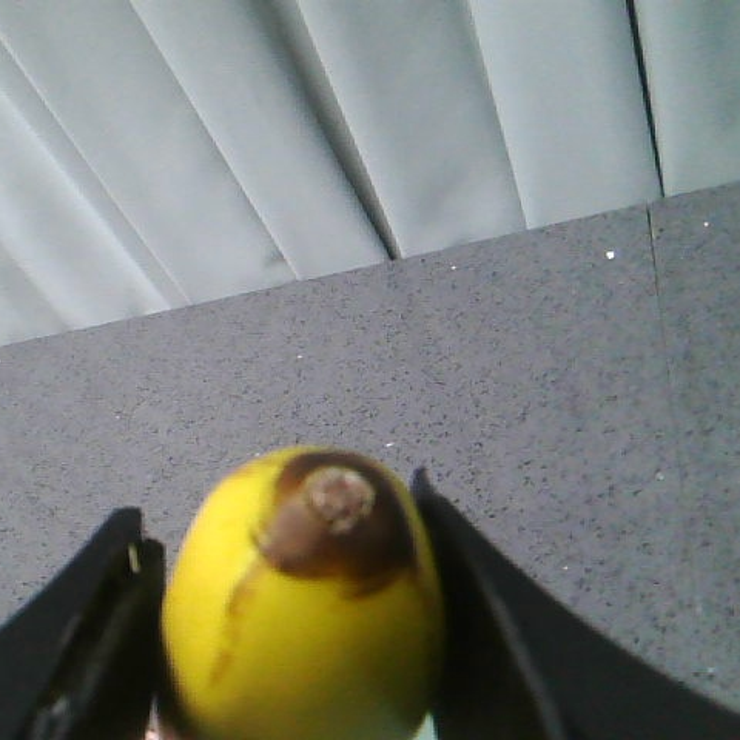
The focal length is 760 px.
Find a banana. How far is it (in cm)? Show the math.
Position in the image: (304, 625)
Edge pixels: (167, 593), (440, 593)
Apparent size = 440 − 167 = 273 px
Real size ≈ 3.1 cm
Depth = focal length × real size / apparent size = 760 × 3.1 / 273 = 8.6 cm
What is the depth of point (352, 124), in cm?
53.8
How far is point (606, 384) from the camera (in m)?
0.43
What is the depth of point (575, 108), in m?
0.49
